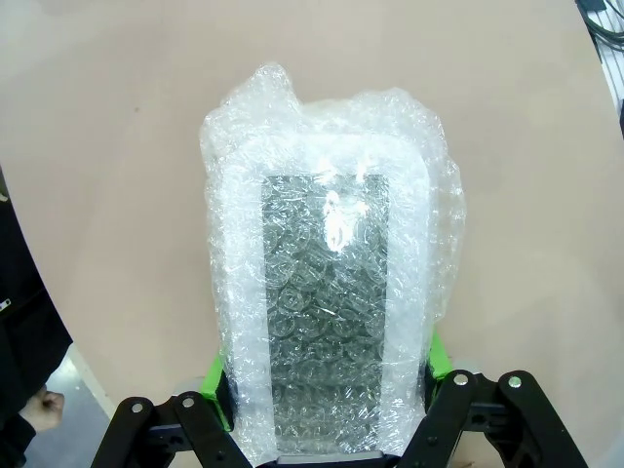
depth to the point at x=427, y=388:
4.4 inches
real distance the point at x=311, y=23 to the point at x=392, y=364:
9.4 inches
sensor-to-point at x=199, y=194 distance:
10.3 inches
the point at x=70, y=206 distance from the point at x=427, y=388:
12.2 inches
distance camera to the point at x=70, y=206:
10.4 inches
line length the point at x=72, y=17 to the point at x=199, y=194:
8.8 inches
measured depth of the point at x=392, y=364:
4.4 inches
